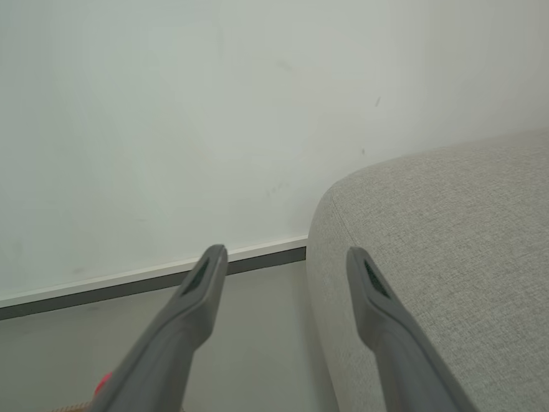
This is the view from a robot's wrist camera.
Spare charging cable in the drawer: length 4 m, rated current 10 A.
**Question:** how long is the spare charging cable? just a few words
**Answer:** 4 m

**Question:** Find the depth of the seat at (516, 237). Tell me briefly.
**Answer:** Around 20.8 cm.

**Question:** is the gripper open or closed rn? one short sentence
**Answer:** The gripper is open.

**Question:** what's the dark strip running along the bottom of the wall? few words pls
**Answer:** a baseboard

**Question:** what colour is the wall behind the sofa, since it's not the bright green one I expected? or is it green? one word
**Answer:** White

